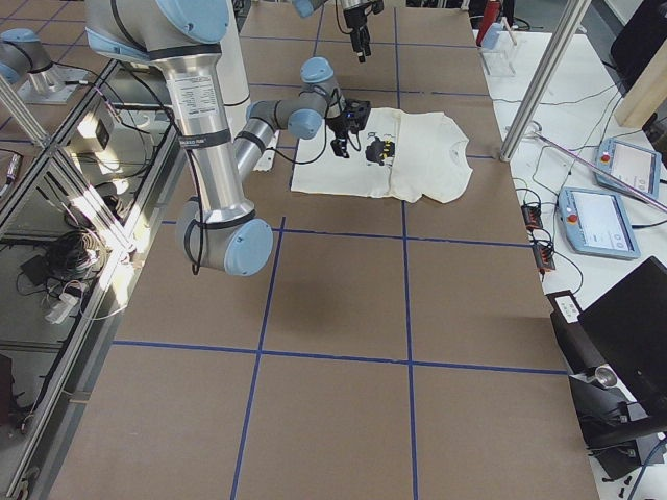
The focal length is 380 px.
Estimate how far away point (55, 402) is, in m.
1.665
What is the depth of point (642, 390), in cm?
89.4
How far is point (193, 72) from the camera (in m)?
0.619
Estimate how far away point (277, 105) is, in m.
0.962
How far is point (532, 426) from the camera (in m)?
0.915
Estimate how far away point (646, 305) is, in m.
0.807
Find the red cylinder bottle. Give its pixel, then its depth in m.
(491, 16), 1.972 m
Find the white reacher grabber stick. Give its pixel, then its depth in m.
(534, 128), 1.709 m
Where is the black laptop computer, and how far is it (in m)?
(626, 327), 0.870 m
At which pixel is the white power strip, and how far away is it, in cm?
(66, 302), 184.4 cm
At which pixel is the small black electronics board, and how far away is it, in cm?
(532, 214), 137.3 cm
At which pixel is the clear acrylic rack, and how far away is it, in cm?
(498, 49), 191.7 cm
